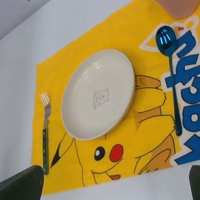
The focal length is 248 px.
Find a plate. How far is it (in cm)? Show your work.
Location: (98, 94)
Endpoints: (73, 136), (122, 54)
Size in pixels = sqrt((122 - 73)^2 + (136 - 54)^2) = 96 px
Real size ≈ 19.6 cm
Depth = focal length * real size / size in pixels = 248 * 19.6 / 96 = 50.6 cm
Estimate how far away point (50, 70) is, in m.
0.673
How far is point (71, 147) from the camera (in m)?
0.535
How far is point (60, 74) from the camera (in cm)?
63.8
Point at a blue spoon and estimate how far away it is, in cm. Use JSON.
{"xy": [165, 39], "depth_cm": 43.8}
